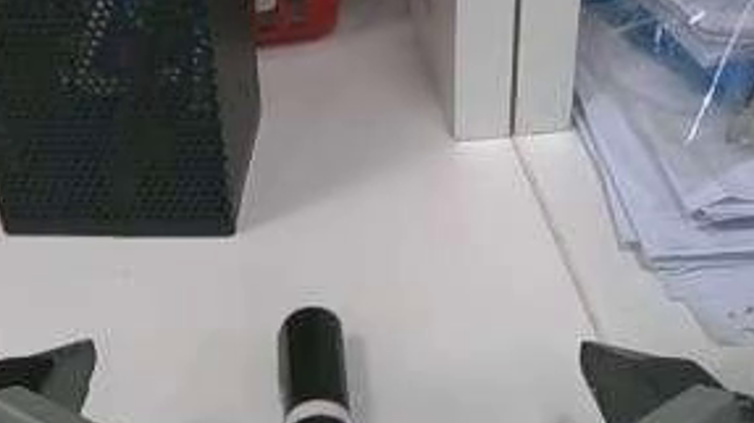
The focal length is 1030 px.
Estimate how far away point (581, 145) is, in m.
0.33
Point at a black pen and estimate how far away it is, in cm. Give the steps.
Location: (308, 379)
Edges: (278, 384), (344, 377)
Size in the image = sqrt((344 - 278)^2 + (384 - 377)^2) = 66 px
Real size ≈ 1.5 cm
Depth = focal length * real size / size in the image = 1030 * 1.5 / 66 = 23.4 cm
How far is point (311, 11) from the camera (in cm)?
39.1
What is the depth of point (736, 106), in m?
0.30
